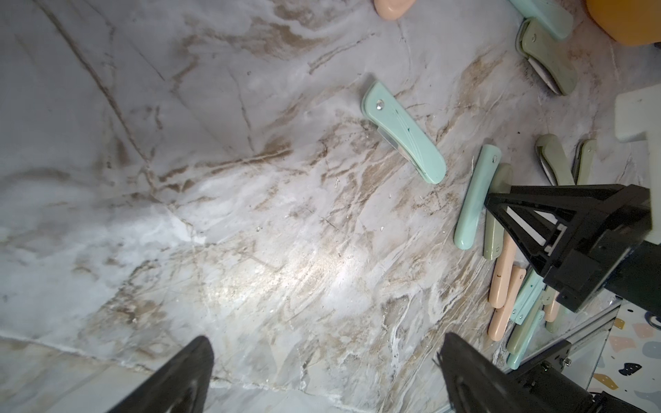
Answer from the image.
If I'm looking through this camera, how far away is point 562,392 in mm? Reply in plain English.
359 mm or so.
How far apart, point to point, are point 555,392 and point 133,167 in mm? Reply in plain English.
It's about 596 mm.
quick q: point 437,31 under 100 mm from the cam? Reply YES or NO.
NO
